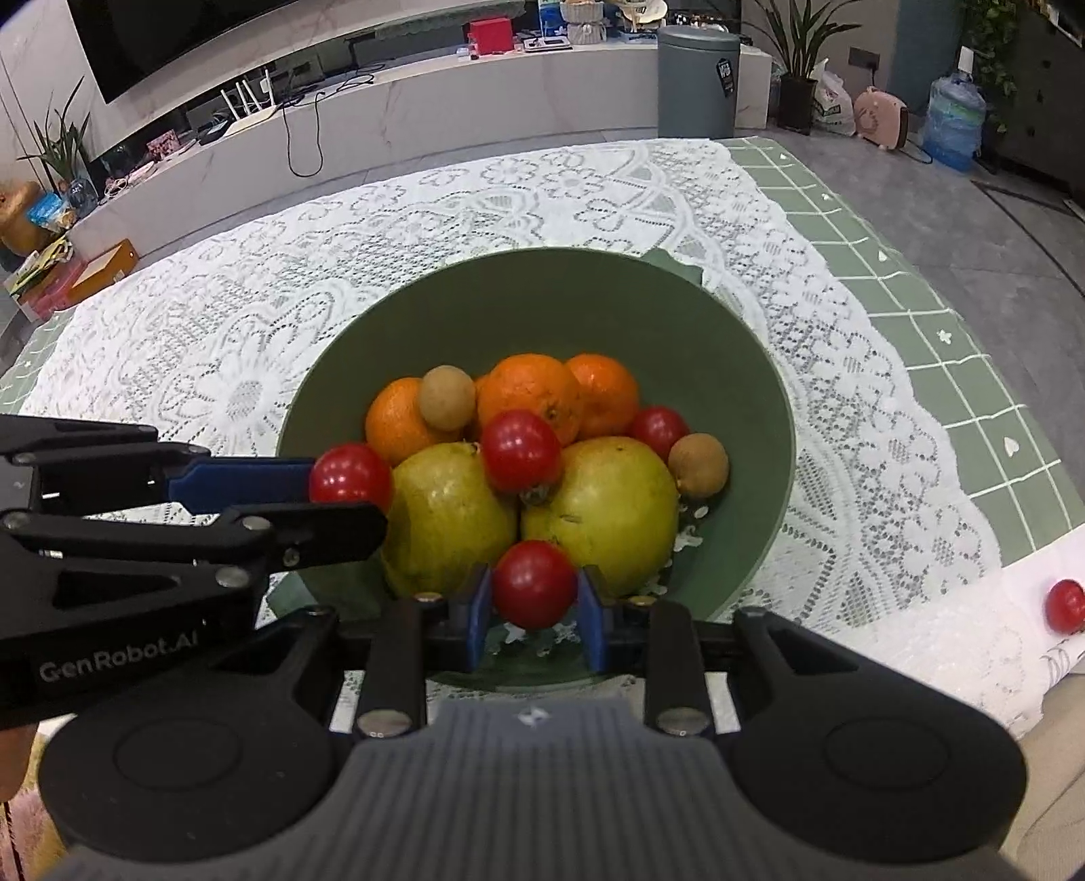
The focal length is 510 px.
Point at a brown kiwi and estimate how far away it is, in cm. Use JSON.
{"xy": [698, 463], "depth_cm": 20.3}
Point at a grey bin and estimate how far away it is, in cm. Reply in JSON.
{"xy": [698, 59], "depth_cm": 104.5}
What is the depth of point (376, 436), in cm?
22.3
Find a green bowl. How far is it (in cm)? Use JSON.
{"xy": [695, 359], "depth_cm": 22.0}
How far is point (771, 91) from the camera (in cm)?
135.4
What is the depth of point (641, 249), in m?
0.36
